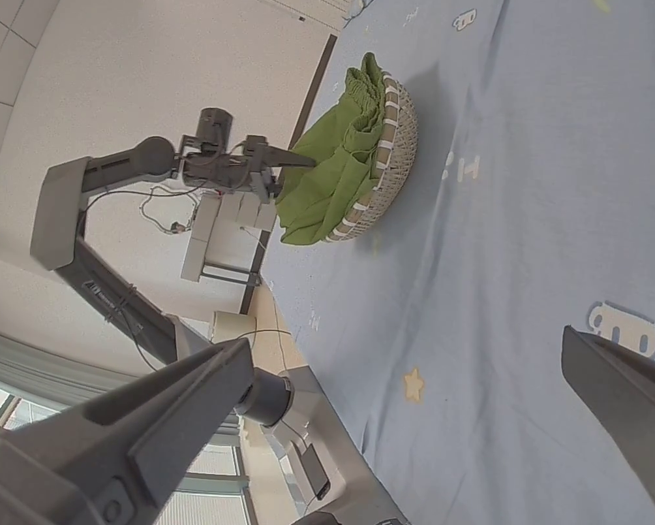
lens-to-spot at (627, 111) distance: 16.6 cm
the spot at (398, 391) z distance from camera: 38.1 cm
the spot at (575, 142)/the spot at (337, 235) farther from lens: the spot at (337, 235)
